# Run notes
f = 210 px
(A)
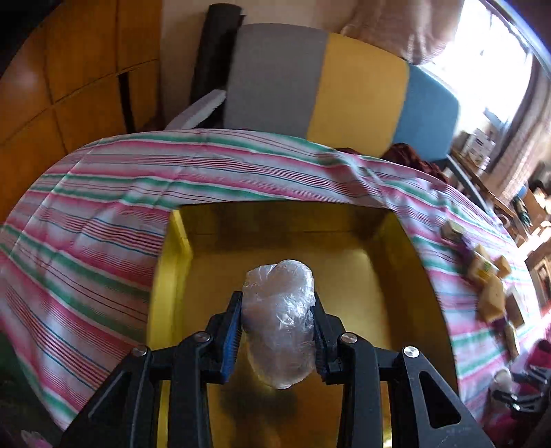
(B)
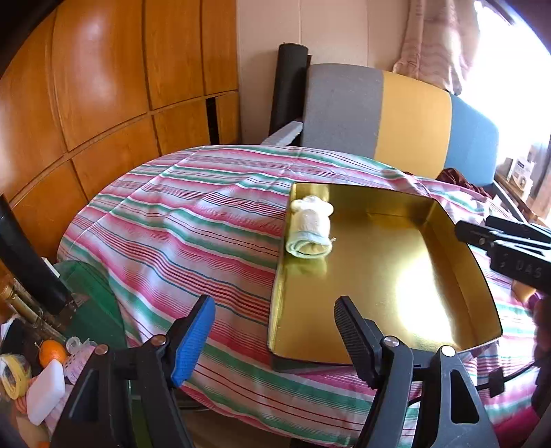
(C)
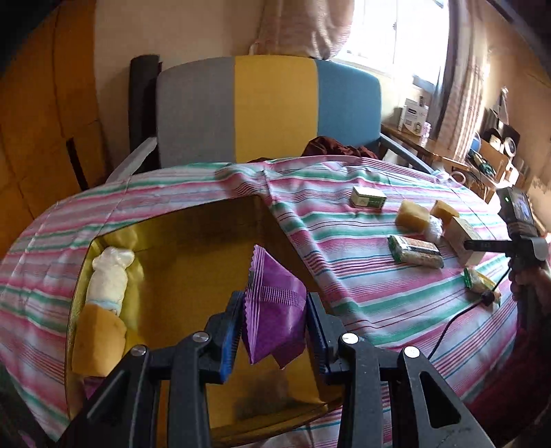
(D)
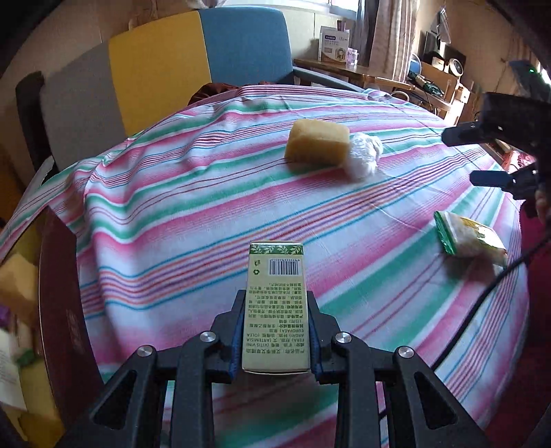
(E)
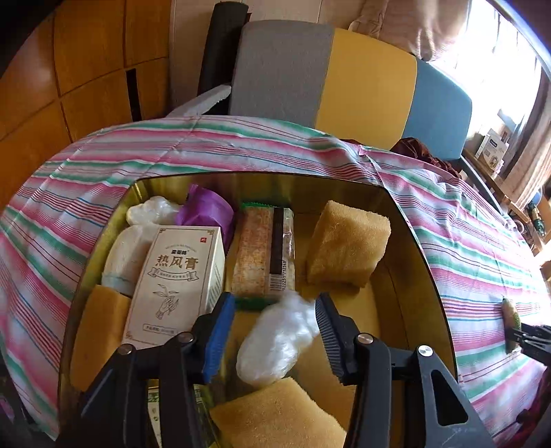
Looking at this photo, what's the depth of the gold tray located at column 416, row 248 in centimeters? 15.5 cm.
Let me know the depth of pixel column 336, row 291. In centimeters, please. 18.1 cm.
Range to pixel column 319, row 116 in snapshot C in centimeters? 83.2 cm.
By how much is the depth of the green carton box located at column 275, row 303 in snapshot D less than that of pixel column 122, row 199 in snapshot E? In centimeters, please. 6.8 cm.
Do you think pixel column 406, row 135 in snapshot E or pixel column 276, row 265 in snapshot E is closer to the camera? Pixel column 276, row 265 in snapshot E.
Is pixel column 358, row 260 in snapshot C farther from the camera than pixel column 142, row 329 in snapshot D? Yes.
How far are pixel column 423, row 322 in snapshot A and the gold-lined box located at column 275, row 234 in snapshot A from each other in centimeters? 20.9 cm.
